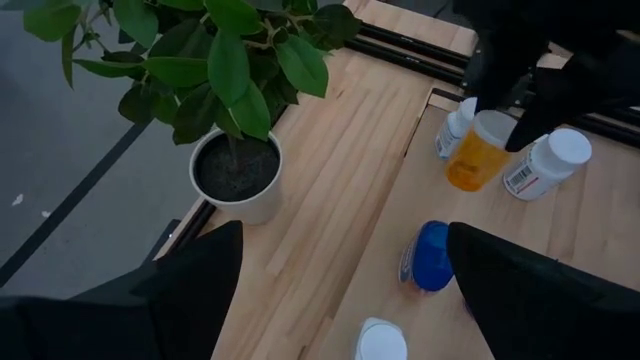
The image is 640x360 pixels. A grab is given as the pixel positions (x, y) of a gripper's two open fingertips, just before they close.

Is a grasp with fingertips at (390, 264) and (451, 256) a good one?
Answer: Yes

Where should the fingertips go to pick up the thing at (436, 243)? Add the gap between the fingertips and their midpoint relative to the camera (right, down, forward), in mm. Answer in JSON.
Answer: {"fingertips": [[423, 216], [430, 305]], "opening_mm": 89, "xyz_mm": [103, 74, 319]}

